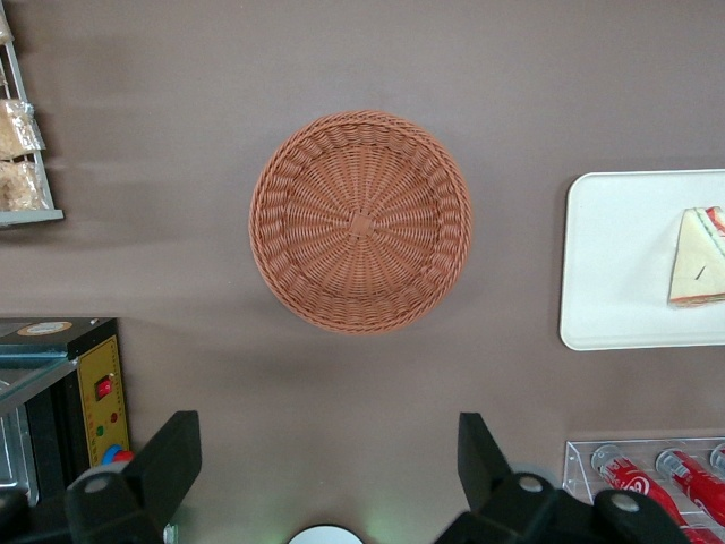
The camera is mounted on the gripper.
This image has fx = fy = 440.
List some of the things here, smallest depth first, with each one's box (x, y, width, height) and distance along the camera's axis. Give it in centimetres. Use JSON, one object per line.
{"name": "packaged bread", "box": [0, 161, 50, 50], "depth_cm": 57.3}
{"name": "round wicker basket", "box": [249, 111, 222, 223], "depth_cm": 61.9}
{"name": "red soda bottle", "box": [656, 449, 69, 77], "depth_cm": 63.1}
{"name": "white rectangular tray", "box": [560, 170, 165, 180], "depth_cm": 63.9}
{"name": "red soda bottle", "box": [591, 444, 132, 100], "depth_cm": 65.5}
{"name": "clear plastic bin", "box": [563, 436, 162, 105], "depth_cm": 71.6}

